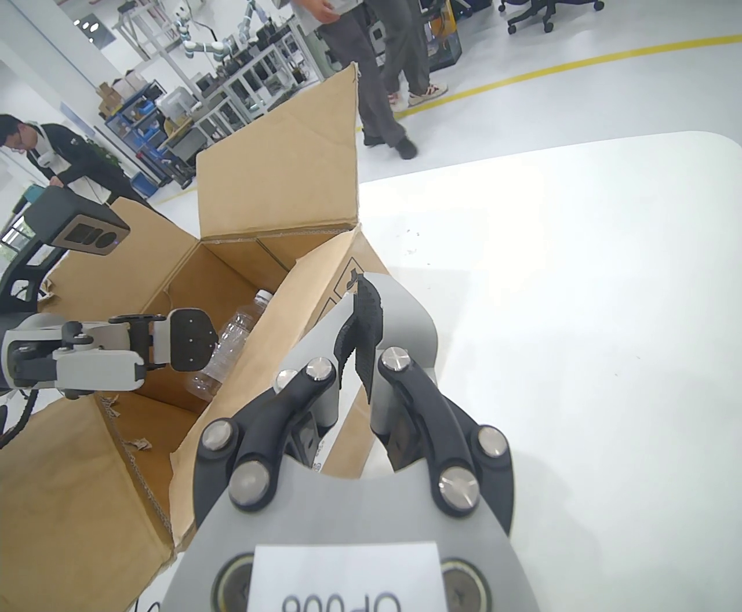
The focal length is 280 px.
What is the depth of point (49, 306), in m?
0.32
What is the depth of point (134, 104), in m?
4.08
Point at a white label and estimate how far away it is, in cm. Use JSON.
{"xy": [374, 576], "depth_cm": 4.4}
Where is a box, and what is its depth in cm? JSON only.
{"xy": [94, 513], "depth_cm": 16.8}
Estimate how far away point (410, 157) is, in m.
1.75
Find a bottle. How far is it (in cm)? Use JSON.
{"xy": [204, 383], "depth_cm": 39.6}
